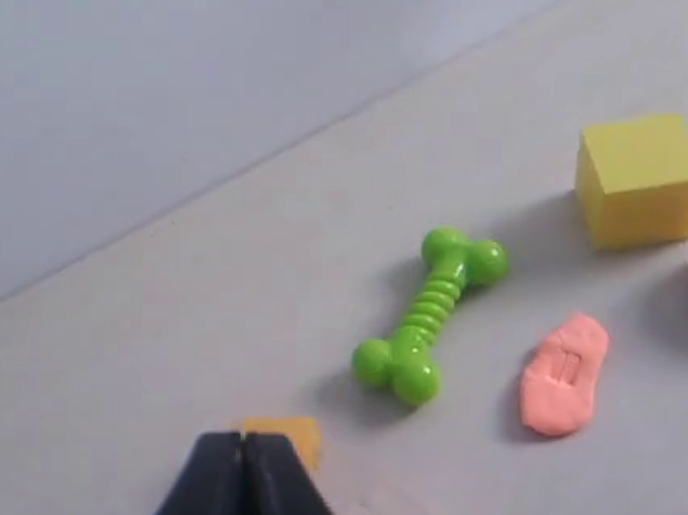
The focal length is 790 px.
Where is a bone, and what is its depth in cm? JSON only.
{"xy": [430, 315], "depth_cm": 51.5}
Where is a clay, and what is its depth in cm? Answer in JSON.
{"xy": [563, 376], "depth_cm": 48.4}
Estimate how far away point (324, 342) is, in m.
0.554
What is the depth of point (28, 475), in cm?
55.3
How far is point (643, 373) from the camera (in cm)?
48.3
